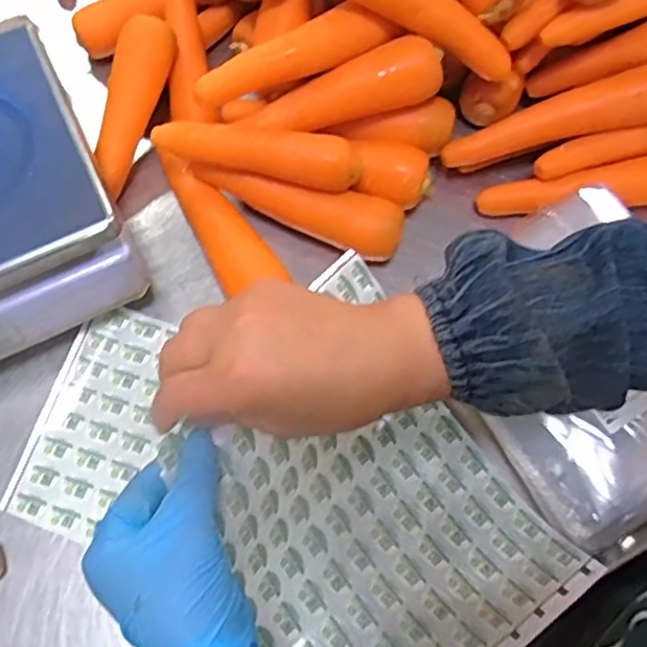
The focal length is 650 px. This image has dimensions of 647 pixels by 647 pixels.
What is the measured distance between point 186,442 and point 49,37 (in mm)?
477

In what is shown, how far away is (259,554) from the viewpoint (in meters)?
0.42

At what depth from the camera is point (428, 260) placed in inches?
21.37

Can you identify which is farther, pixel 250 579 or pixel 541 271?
pixel 250 579

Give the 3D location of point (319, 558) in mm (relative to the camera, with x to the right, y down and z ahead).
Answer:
(-4, 156, 452)

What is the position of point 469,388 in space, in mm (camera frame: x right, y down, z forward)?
(67, 29, 312)

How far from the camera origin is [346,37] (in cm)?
49.5

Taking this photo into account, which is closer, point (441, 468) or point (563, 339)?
point (563, 339)

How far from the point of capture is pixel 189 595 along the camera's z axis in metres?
0.31

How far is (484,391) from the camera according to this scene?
12.28 inches

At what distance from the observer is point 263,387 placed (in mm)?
292

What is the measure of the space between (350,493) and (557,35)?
1.270 feet

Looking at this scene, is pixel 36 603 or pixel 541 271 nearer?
pixel 541 271

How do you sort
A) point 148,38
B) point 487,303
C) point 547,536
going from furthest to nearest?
1. point 148,38
2. point 547,536
3. point 487,303

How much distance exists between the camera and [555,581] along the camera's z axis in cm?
43.6

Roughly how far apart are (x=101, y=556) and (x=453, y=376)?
0.630ft

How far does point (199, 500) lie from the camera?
337 mm

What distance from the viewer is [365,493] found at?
1.535 ft

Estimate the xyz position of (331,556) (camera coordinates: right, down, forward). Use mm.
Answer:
(4, 155, 454)

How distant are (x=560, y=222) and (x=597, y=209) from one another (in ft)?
0.10

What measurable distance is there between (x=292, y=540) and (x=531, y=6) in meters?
0.45

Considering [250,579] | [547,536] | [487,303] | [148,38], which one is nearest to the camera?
[487,303]

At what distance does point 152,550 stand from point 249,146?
0.951 ft
